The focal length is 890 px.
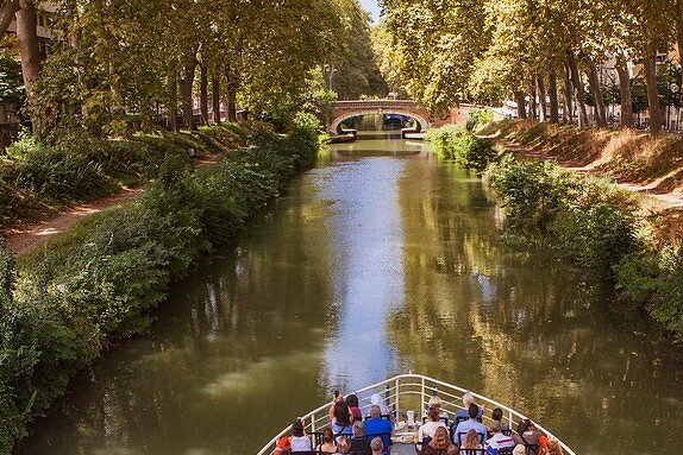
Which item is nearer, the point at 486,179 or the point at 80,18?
the point at 80,18

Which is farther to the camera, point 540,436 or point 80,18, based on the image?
point 80,18

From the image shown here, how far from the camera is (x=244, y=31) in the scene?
42043 millimetres

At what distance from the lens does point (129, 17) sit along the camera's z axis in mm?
21712

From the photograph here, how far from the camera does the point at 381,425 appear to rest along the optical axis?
11.2 metres

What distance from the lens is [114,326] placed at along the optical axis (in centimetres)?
1996

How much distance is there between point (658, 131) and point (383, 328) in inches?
976

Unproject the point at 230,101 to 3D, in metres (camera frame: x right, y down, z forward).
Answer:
(-8.59, -9.76, 71.29)

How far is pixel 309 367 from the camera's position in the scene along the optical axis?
18497mm

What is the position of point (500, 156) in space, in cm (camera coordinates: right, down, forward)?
(982, -437, 5473)

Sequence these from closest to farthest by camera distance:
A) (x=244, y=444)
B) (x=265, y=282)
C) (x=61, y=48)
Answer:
(x=244, y=444) < (x=61, y=48) < (x=265, y=282)

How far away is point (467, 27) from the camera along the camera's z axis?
1749 inches

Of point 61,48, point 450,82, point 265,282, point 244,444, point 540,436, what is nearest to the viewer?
point 540,436

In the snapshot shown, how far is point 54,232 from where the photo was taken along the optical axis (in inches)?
1011

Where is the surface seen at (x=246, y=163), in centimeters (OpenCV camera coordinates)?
(-453, -306, 4392)

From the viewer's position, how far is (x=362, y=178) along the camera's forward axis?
5859cm

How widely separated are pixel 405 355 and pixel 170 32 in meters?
17.3

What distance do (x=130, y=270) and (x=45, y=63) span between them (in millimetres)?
5039

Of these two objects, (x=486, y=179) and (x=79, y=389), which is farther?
(x=486, y=179)

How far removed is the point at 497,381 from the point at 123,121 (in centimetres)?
912

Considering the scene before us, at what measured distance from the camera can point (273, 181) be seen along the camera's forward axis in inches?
1817

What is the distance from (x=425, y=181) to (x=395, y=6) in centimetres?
1242

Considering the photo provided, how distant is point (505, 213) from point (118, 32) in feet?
75.6
